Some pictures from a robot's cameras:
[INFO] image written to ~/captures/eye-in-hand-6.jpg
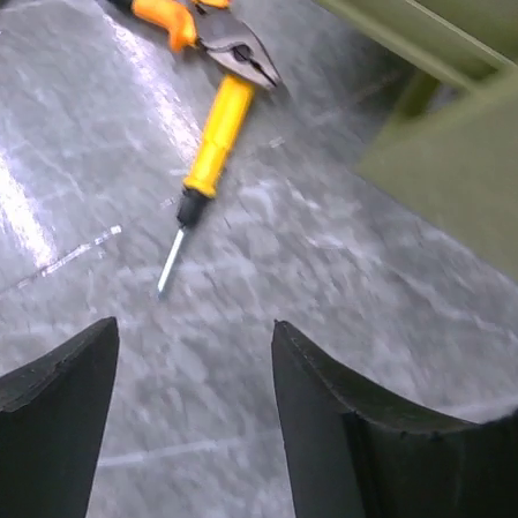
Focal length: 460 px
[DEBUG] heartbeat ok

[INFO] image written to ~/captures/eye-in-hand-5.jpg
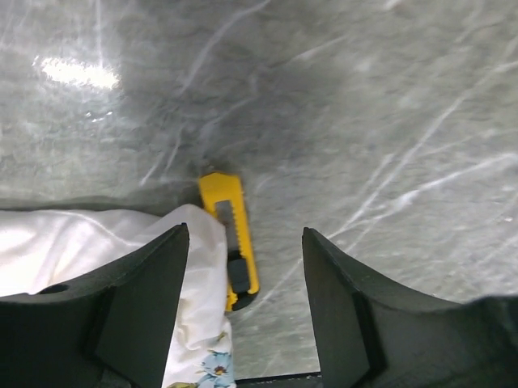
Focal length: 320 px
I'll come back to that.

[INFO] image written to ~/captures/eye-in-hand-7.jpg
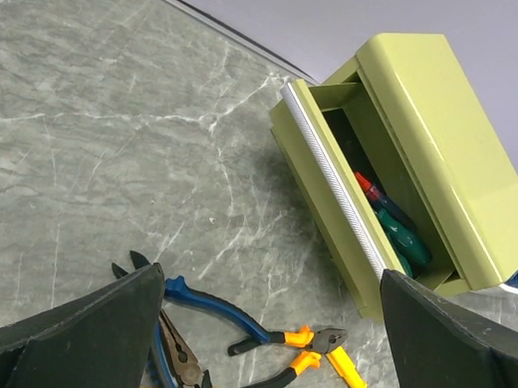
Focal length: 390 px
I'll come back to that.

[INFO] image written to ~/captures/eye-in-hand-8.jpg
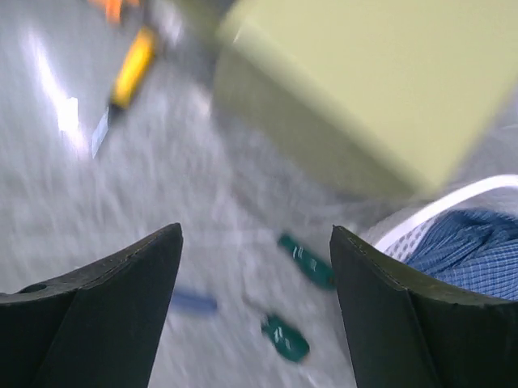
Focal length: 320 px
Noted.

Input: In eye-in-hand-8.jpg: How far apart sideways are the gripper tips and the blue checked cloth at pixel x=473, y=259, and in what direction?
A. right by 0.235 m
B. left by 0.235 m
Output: A. right by 0.235 m
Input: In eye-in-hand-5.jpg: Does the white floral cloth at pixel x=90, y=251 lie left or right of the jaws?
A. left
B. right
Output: A. left
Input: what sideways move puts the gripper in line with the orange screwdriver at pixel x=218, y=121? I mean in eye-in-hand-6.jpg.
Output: Right by 0.009 m
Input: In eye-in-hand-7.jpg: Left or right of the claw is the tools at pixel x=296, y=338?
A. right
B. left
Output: A. right
